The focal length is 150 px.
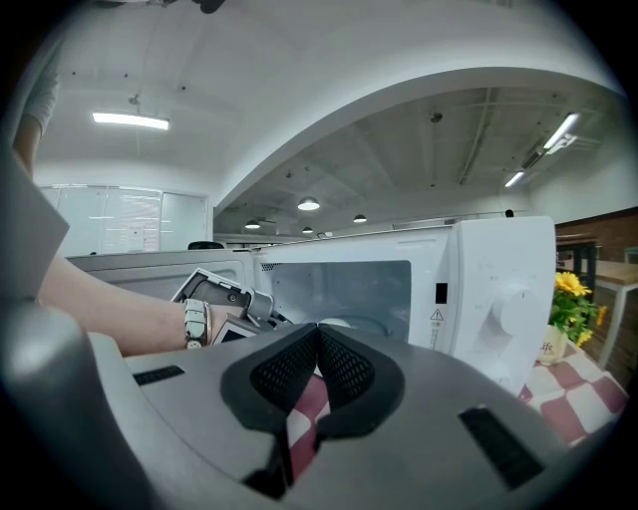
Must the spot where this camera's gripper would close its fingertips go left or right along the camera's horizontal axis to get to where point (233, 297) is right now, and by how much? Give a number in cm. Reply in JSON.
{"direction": "left", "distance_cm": 9.4}

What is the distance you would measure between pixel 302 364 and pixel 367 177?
4454 millimetres

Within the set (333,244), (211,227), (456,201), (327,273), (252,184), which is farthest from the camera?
(456,201)

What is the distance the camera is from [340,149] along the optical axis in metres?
2.712

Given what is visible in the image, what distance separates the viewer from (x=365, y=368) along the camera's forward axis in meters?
0.060

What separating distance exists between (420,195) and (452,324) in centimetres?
551.4

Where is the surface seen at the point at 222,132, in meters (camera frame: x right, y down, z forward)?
(-1.758, -2.175, 2.005)

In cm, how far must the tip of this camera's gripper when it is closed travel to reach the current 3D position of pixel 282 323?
9.8

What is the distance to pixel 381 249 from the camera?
16.6 cm

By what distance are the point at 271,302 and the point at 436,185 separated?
5738 millimetres

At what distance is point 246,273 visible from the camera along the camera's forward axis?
28.6 cm

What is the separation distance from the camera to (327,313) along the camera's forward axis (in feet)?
1.466

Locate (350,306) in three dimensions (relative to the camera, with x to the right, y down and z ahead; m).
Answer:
(0.097, 0.171, 0.458)

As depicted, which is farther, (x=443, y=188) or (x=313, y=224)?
(x=313, y=224)

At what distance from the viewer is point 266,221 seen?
539.1 cm

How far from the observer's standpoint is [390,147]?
8.519 ft

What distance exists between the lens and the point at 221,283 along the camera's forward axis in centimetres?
15.7

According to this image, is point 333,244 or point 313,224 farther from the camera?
point 313,224

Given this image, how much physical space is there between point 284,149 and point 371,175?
3026 millimetres

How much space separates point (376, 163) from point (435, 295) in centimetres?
393.1

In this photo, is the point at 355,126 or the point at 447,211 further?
the point at 447,211

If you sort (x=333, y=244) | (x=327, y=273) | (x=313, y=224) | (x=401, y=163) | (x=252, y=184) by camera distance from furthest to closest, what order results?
(x=313, y=224) → (x=401, y=163) → (x=252, y=184) → (x=327, y=273) → (x=333, y=244)

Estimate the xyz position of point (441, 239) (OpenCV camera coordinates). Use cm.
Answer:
(12.1, -1.3, 12.6)

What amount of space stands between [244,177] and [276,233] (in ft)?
13.676

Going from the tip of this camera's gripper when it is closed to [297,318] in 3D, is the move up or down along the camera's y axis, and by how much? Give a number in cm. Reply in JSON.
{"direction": "down", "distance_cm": 12.8}

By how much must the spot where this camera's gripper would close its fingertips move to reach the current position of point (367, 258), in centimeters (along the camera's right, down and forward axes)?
(6.4, -4.6, 7.0)

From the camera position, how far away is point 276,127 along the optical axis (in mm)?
1454
